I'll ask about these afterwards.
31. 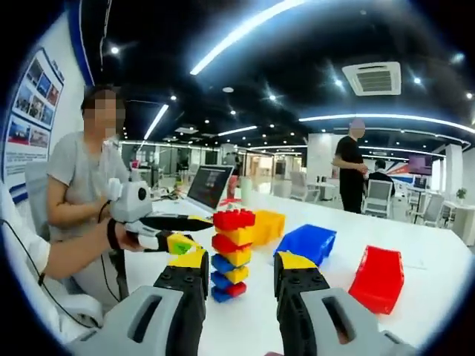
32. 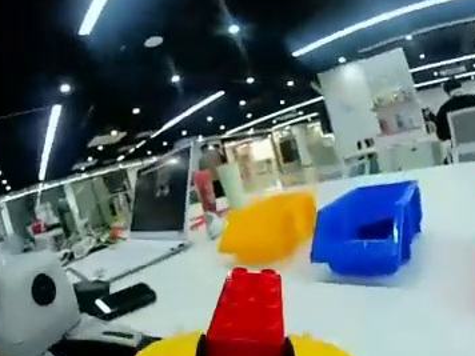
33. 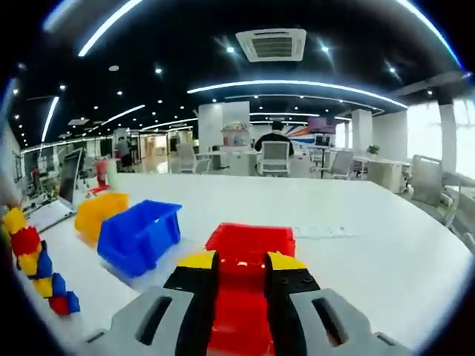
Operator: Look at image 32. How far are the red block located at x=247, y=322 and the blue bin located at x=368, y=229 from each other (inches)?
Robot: 13.7
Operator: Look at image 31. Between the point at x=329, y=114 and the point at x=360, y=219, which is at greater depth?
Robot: point at x=329, y=114
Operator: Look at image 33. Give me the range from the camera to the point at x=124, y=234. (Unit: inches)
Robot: 9.7
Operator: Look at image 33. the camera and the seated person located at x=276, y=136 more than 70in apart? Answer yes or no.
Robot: Yes.
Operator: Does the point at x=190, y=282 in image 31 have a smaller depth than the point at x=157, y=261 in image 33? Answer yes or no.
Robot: Yes.
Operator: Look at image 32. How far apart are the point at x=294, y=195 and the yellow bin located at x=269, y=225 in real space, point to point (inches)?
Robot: 5.6
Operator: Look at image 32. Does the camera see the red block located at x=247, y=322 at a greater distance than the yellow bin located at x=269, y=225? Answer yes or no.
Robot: No.
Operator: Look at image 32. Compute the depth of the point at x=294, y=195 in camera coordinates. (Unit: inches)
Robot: 21.7
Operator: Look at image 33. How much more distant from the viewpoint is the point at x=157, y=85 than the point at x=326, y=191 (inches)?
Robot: 92.1
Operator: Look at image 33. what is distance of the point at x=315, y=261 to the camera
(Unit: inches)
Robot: 9.2
